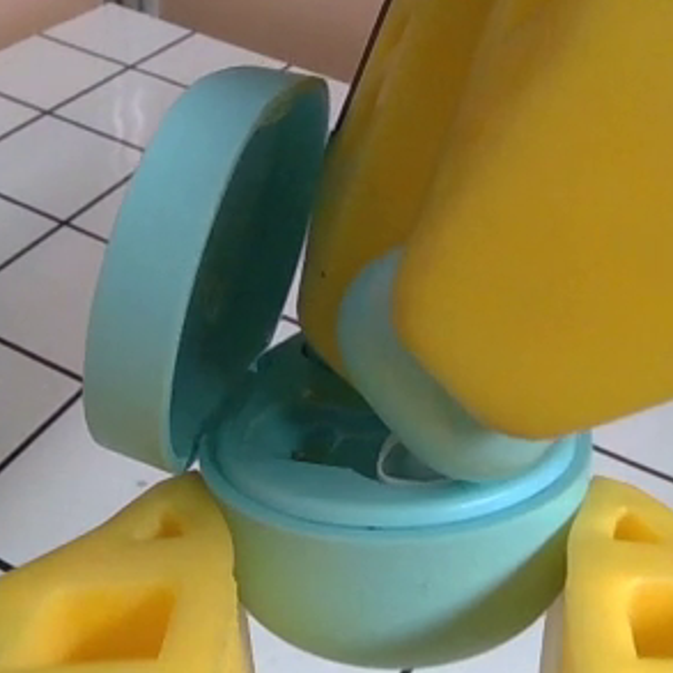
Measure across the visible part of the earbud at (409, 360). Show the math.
True size ≈ 2.1 cm
Opposite edges: (350, 285), (503, 478)
Size in pixels = √((503 − 350)² + (478 − 285)²) = 246 px
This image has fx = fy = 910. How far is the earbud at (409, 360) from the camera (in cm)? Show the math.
Distance = focal length × true size / size in pixels = 910 × 2.1 / 246 = 7.8 cm
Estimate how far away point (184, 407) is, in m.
0.088
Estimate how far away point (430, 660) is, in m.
0.084
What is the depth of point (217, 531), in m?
0.081
